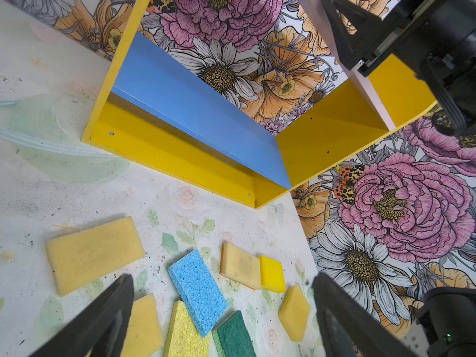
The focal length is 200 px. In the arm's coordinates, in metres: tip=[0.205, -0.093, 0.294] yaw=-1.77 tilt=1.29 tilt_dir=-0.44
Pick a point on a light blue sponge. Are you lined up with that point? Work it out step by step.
Light blue sponge: pixel (199, 290)
Going straight down, the gripper lands at: (74, 339)
Gap right in the image ≈ 0.168 m
Gap up in the image ≈ 0.072 m
Image right, in the arm's axes = (cos(yaw), sin(yaw)) = (cos(-1.77), sin(-1.77)) = (-0.198, -0.980)
Image up, in the arm's axes = (-sin(yaw), cos(yaw)) = (0.980, -0.198)
Move = gap right × image right + gap up × image up = 0.168 × (-0.198, -0.980) + 0.072 × (0.980, -0.198) = (0.037, -0.179) m
Goal = tip + move = (0.205, -0.093) + (0.037, -0.179) = (0.242, -0.272) m
Distance to move = √(0.037² + (-0.179)²) = 0.183 m
Lined up (within 0.02 m)? 0.183 ≥ 0.02, so no
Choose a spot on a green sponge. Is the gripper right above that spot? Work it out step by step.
Green sponge: pixel (232, 341)
Going straight down, the gripper lands at: (74, 339)
Gap right in the image ≈ 0.259 m
Gap up in the image ≈ 0.007 m
Image right, in the arm's axes = (cos(yaw), sin(yaw)) = (cos(-1.77), sin(-1.77)) = (-0.198, -0.980)
Image up, in the arm's axes = (-sin(yaw), cos(yaw)) = (0.980, -0.198)
Move = gap right × image right + gap up × image up = 0.259 × (-0.198, -0.980) + 0.007 × (0.980, -0.198) = (-0.044, -0.255) m
Goal = tip + move = (0.205, -0.093) + (-0.044, -0.255) = (0.161, -0.348) m
Distance to move = √((-0.044)² + (-0.255)²) = 0.259 m
Lined up (within 0.02 m)? 0.259 ≥ 0.02, so no
